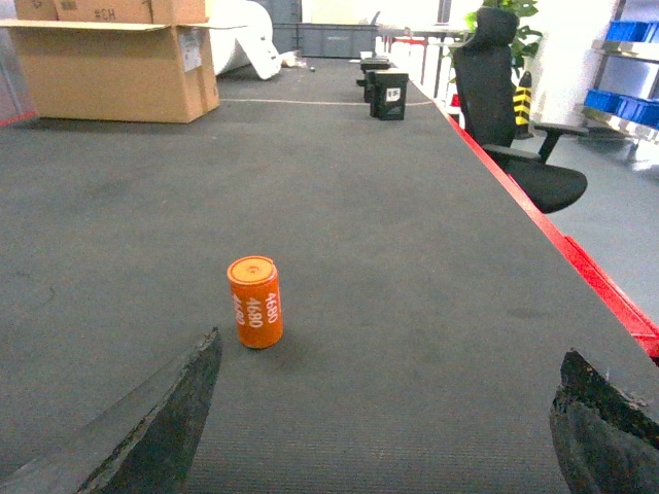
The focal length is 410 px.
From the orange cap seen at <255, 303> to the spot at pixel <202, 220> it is 32.4cm.
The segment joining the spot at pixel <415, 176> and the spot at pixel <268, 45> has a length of 146.4cm.
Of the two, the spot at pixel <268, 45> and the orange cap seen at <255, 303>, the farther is the spot at pixel <268, 45>.
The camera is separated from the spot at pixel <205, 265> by 53.4cm.
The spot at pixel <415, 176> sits 84.9cm from the camera.
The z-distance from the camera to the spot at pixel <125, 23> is 106.8cm.
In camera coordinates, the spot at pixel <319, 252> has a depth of 57.1cm.
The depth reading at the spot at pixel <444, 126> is 119.9cm.
